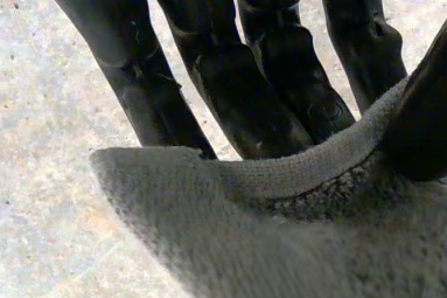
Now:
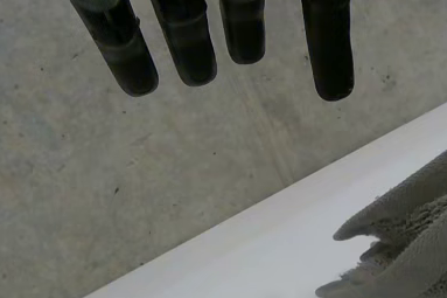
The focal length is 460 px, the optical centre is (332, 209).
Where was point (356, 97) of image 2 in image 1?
hidden
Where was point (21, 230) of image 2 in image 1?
[120, 262]
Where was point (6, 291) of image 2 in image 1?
out of view
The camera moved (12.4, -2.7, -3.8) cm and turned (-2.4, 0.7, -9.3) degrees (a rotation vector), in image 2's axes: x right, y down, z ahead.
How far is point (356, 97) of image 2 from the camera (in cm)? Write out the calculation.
In image 1: hidden, so can't triangulate
Estimated depth ≈ 69.0 cm
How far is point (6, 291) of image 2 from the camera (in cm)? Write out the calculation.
In image 1: out of view, so can't triangulate
Estimated depth ≈ 53.5 cm
